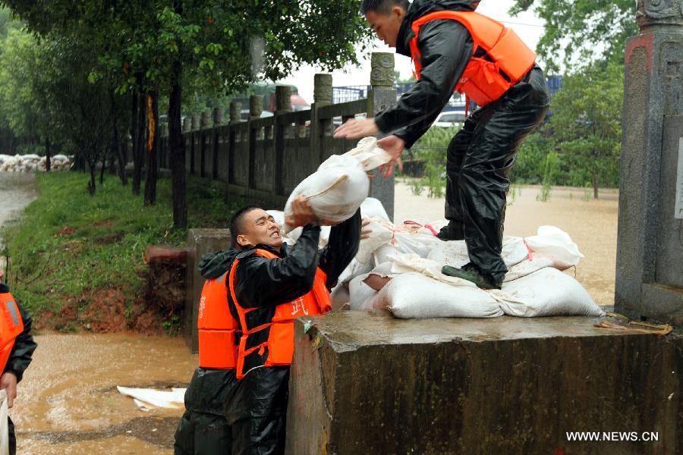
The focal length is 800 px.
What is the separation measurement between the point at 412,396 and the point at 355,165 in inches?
42.6

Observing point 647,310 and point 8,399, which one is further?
point 647,310

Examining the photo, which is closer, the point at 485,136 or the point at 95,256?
the point at 485,136

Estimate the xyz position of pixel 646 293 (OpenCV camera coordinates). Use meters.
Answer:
(1.69, 0.36, 4.43)

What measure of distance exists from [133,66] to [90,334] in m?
3.63

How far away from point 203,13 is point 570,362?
765 cm

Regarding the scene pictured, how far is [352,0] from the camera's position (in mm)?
11547

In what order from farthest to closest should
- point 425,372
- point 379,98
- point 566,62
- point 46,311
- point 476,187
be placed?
point 566,62
point 46,311
point 379,98
point 476,187
point 425,372

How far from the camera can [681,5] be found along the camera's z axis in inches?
174

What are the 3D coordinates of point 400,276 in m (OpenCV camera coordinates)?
(0.29, 0.24, 3.92)

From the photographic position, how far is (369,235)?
15.1 ft

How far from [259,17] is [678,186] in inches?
289

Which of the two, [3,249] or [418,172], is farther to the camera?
[418,172]

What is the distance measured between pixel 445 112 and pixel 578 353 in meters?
31.9

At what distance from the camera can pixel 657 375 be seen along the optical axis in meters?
3.49

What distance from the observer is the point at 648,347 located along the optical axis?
3.47 metres

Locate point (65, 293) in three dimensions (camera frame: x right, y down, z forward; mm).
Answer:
(-3365, 801, 9742)

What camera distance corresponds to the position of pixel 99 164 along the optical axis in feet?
109

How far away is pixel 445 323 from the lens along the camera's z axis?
3.58 metres

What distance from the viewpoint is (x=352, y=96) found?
33.4 meters

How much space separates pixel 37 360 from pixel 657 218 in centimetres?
614

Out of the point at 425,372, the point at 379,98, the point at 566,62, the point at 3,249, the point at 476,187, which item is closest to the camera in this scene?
the point at 425,372

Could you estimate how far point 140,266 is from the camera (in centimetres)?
1005
